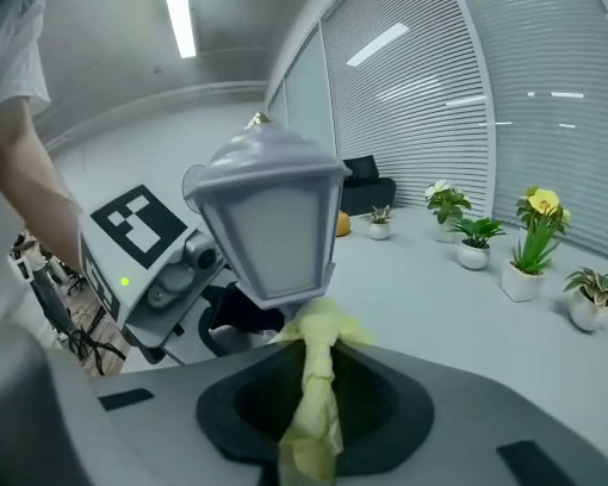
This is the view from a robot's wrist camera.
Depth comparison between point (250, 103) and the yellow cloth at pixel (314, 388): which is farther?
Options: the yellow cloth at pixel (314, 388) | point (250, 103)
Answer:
point (250, 103)
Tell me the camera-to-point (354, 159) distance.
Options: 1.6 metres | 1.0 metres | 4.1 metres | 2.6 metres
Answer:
1.0 metres
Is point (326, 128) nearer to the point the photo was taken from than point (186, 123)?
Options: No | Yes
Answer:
Yes
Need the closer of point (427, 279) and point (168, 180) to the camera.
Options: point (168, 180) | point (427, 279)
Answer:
point (427, 279)
